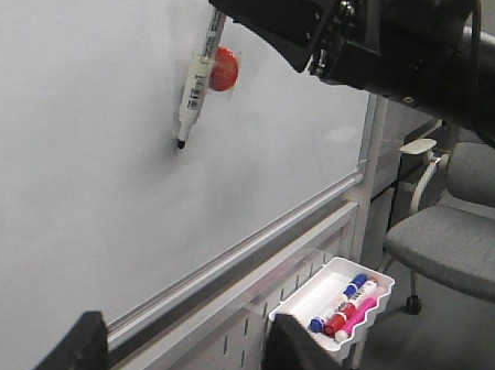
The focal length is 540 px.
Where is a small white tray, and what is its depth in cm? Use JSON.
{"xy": [307, 301], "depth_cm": 67.2}
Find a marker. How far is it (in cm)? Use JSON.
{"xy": [204, 57], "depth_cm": 34.1}
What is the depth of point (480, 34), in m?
0.309
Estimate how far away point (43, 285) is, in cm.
31.5
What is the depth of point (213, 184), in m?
0.442
